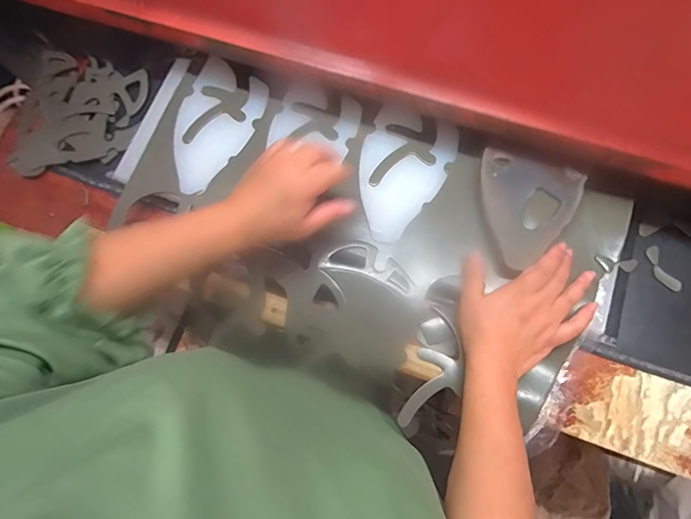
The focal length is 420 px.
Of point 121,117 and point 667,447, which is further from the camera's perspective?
point 121,117

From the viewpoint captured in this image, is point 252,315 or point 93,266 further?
point 252,315

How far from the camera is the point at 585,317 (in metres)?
0.42

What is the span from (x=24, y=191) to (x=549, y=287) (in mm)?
678

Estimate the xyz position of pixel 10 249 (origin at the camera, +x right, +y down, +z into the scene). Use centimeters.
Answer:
(-26.2, -0.8, 33.4)

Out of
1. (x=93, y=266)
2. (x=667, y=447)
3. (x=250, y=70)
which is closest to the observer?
(x=93, y=266)

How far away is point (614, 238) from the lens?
462mm

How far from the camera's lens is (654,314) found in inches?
18.58

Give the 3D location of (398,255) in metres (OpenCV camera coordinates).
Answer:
(0.060, -0.005, 0.469)

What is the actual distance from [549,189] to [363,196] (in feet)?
0.67

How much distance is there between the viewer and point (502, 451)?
35.9 centimetres

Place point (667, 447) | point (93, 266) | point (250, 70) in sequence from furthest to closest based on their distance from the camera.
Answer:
point (250, 70) > point (667, 447) > point (93, 266)

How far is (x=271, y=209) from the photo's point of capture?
39.0 centimetres

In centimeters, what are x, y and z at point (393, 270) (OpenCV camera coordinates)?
(5.4, 1.2, 46.3)

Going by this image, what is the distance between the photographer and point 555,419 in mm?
426

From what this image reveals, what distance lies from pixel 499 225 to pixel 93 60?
0.62m

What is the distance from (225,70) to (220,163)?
13.3cm

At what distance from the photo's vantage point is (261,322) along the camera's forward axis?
480 mm

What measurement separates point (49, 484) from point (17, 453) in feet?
0.09

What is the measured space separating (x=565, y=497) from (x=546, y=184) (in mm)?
646

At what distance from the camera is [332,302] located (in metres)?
0.47

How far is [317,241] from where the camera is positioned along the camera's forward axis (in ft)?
1.57

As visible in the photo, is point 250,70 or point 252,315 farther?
point 250,70
